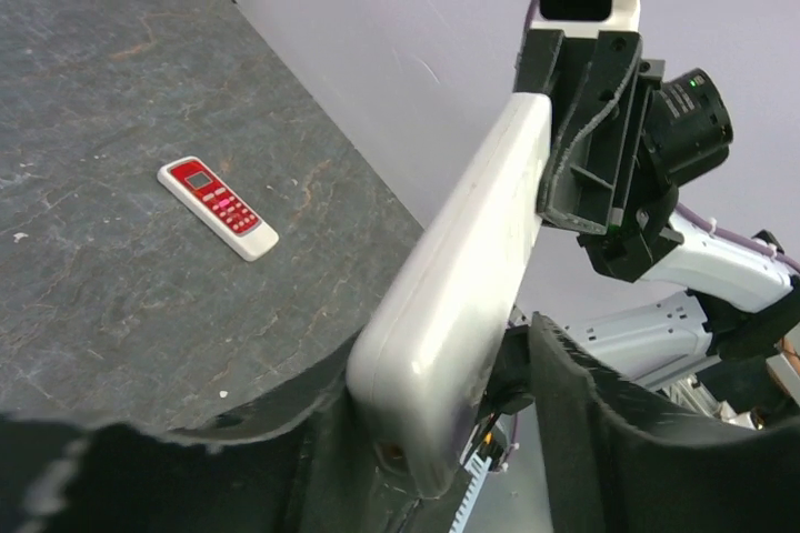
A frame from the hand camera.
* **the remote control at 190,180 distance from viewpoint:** 51.2 cm.
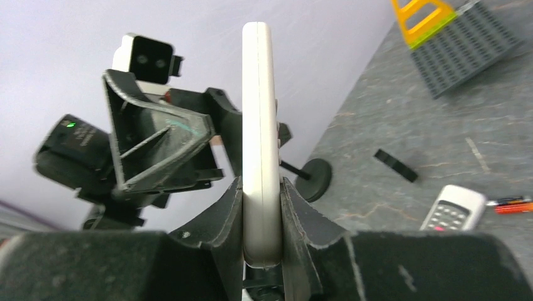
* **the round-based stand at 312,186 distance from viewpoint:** 64.1 cm.
